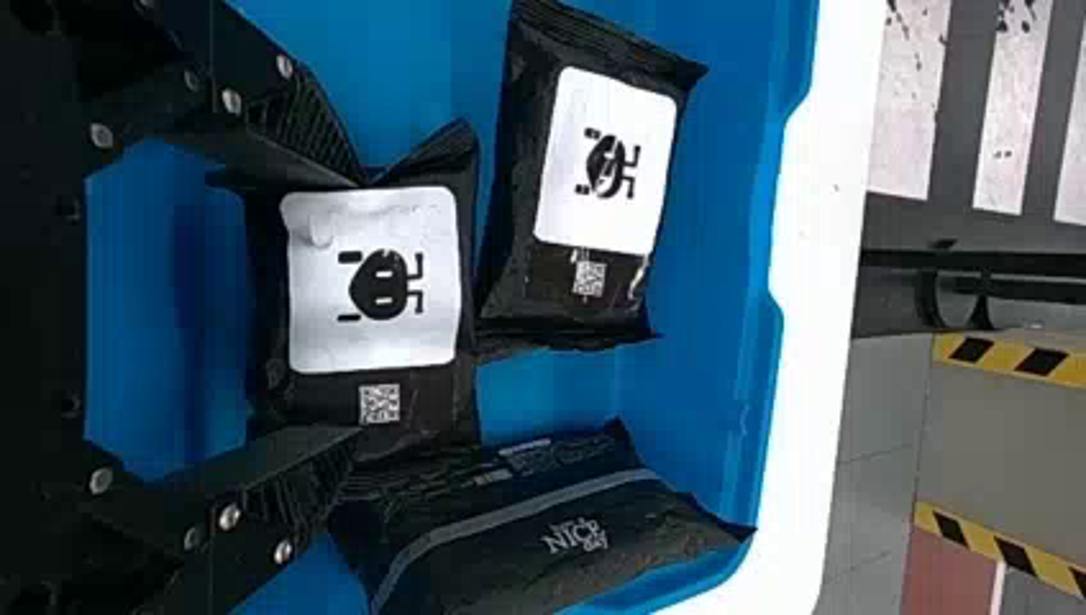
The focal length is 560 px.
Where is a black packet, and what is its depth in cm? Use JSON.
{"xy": [508, 531], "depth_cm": 18.2}
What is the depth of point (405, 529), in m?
0.183
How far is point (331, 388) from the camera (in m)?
0.188
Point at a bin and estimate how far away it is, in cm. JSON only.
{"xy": [400, 57], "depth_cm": 21.8}
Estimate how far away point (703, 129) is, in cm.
24.2
